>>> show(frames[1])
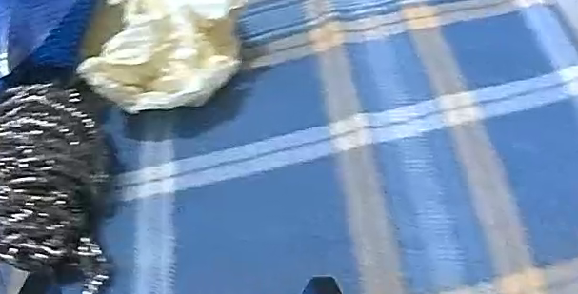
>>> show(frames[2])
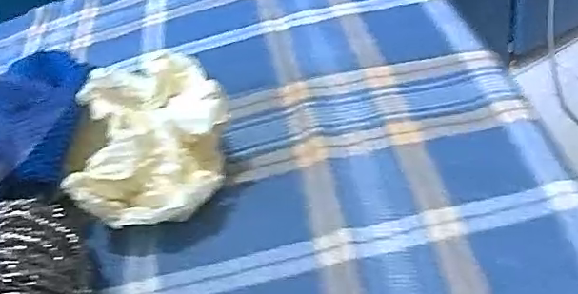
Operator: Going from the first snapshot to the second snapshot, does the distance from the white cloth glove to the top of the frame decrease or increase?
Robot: increase
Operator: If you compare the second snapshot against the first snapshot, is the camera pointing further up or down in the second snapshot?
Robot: up
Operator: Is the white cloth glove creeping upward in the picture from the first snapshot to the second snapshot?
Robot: no
